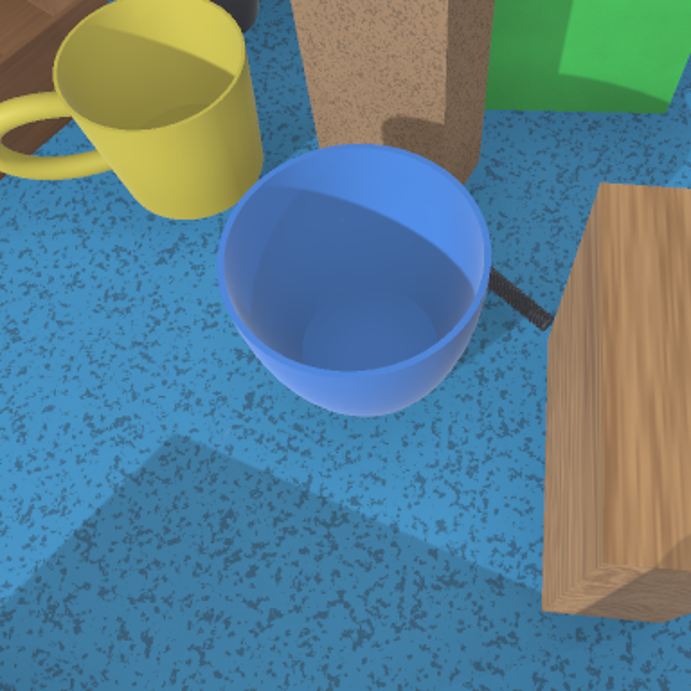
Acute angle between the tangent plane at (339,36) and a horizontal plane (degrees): 90
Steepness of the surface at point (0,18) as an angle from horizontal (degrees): 0
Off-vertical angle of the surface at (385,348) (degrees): 90
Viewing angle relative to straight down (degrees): 26
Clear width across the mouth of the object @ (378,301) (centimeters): 8
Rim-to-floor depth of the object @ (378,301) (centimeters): 7
